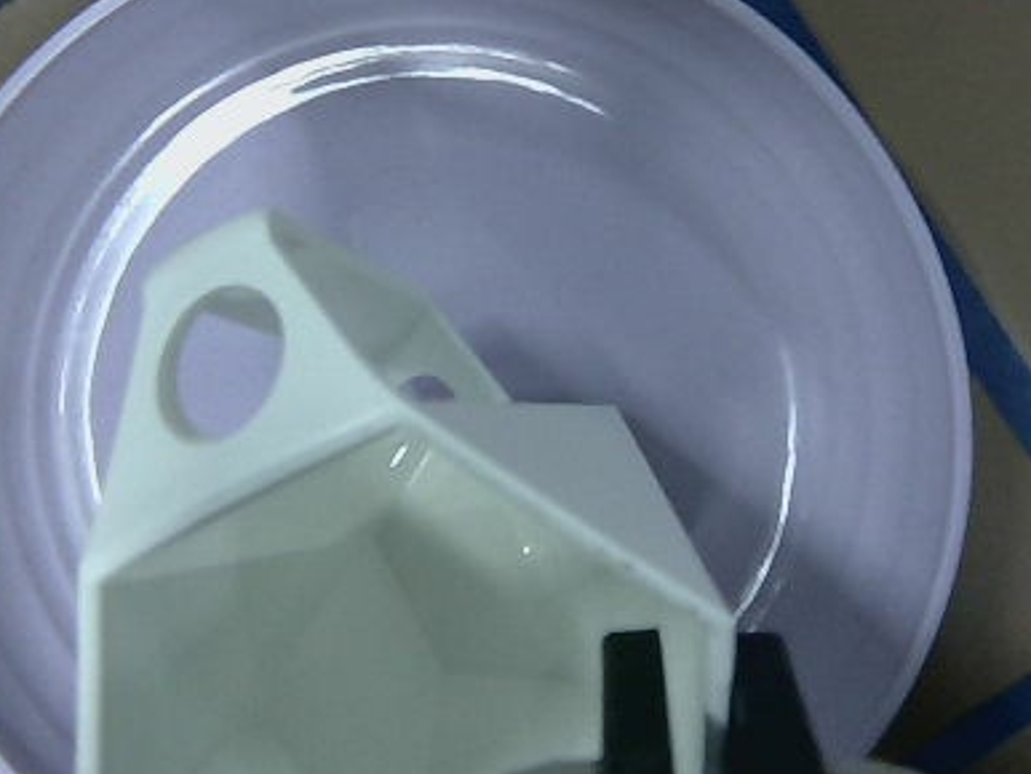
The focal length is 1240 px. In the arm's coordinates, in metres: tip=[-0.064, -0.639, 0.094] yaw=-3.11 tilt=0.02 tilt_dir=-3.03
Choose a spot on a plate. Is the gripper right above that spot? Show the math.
Plate: at (516, 108)
Spot straight below the gripper: (664, 495)
Error right in the image ≈ -0.028 m
Error up in the image ≈ 0.078 m
Image right, in the arm's axes = (cos(yaw), sin(yaw)) = (cos(-3.11), sin(-3.11)) = (-1.000, -0.032)
Image up, in the arm's axes = (-sin(yaw), cos(yaw)) = (0.032, -1.000)
Move = error right · image right + error up · image up = -0.028 · (-1.000, -0.032) + 0.078 · (0.032, -1.000) = (0.030, -0.077) m
New position = tip + move = (-0.064, -0.639) + (0.030, -0.077) = (-0.034, -0.716) m
Distance to move = √(0.030² + (-0.077)²) = 0.083 m
Lined up (within 0.02 m)? 0.083 ≥ 0.02, so no
